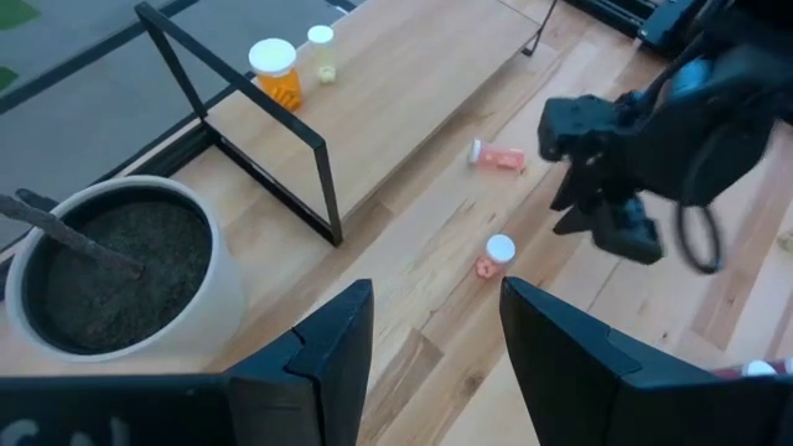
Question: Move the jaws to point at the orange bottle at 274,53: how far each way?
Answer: Jog 13.6 centimetres to the left and 8.2 centimetres up.

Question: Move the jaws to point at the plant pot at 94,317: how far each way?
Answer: Jog 22.2 centimetres to the left and 9.7 centimetres down.

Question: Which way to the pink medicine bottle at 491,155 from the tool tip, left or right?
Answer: That's right.

